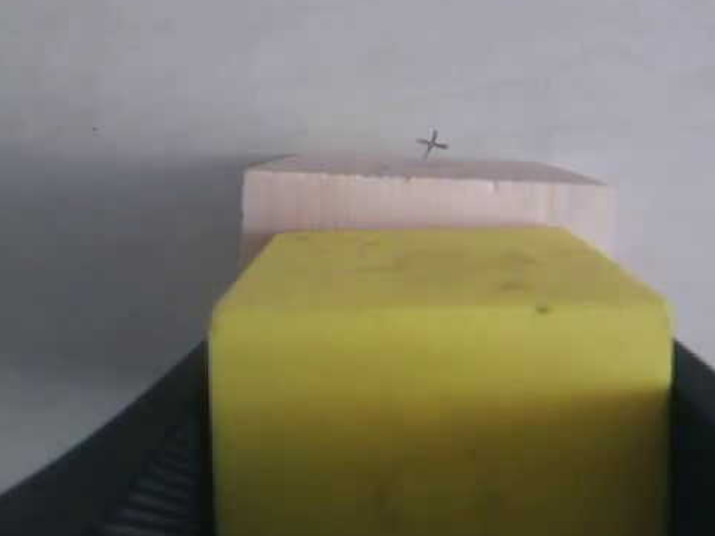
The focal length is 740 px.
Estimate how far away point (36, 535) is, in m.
0.06
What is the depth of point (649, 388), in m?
0.09
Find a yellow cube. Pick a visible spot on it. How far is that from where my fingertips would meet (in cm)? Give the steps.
Where the fingertips would meet: at (434, 388), depth ~ 12.0 cm
Yellow cube: at (439, 397), depth ~ 9.0 cm
Ahead = object depth - fingertip depth = 9.0 - 12.0 = -3.0 cm
Right of the fingertips ~ 0.0 cm
Down from the fingertips ~ -0.7 cm
Distance = sqrt(ahead**2 + right**2 + down**2) = sqrt((-3.0)**2 + 0.0**2 + (-0.7)**2) = 3.1 cm
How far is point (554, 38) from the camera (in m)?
0.23
